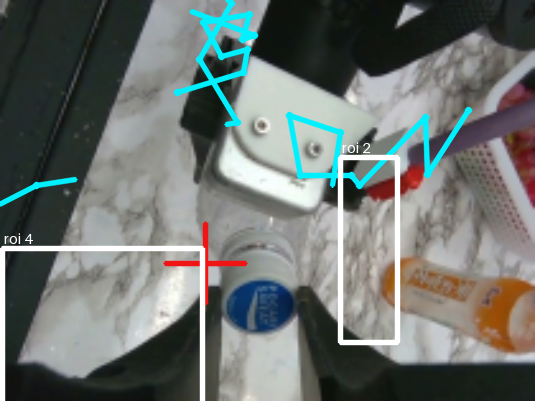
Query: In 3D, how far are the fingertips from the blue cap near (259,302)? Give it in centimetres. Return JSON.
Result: {"answer_cm": 0.7}
